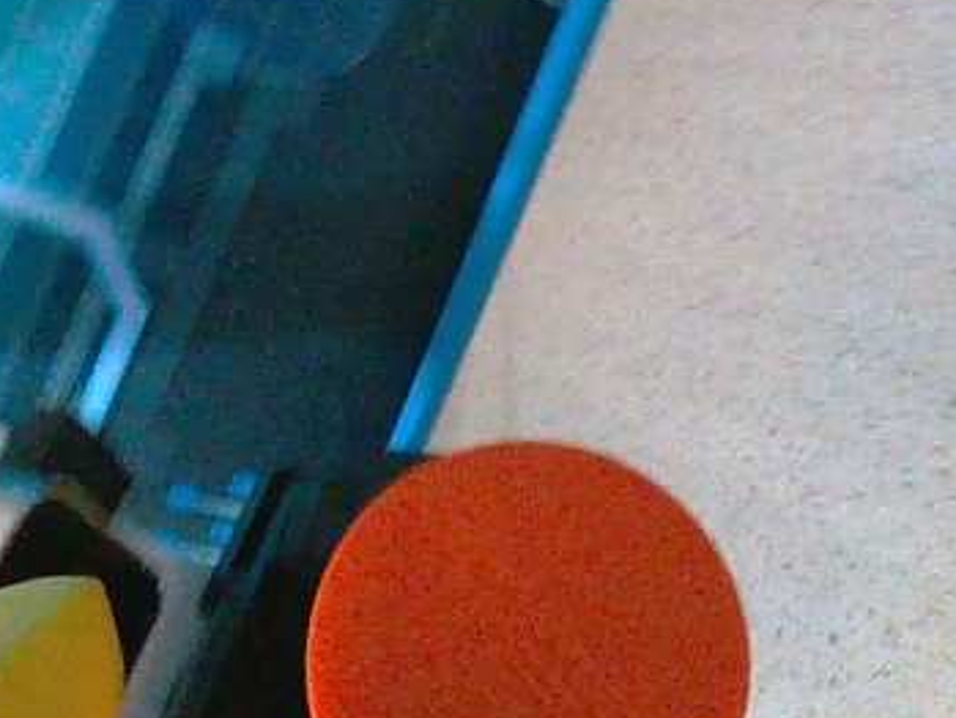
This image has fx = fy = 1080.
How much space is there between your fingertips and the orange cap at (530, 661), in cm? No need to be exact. Around 3 centimetres, I'd say.
